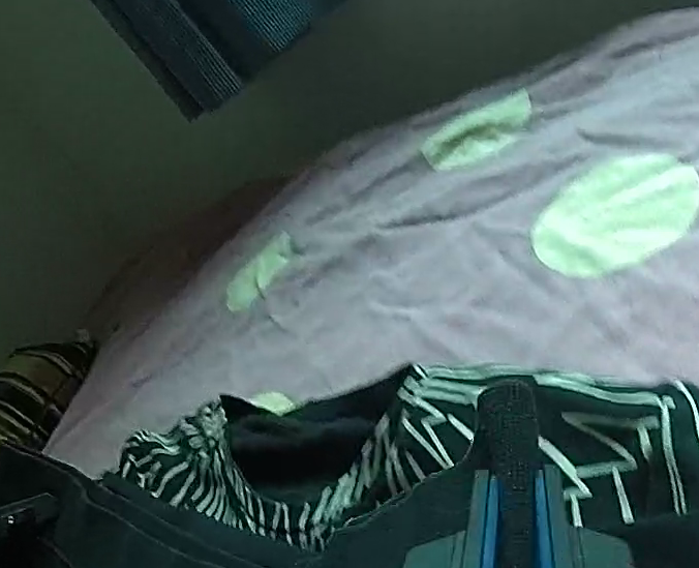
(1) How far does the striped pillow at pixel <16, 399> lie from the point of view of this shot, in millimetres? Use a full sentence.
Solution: The camera is separated from the striped pillow at pixel <16, 399> by 884 millimetres.
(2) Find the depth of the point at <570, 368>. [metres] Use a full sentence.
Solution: The distance from the camera to the point at <570, 368> is 0.293 metres.
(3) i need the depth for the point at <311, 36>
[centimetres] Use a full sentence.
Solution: Seen from the camera, the point at <311, 36> lies at a depth of 79.7 centimetres.
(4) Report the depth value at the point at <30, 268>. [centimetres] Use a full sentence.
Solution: Relative to the camera, the point at <30, 268> sits at a depth of 121.9 centimetres.
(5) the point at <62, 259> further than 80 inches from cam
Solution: No
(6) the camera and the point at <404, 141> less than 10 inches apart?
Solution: No
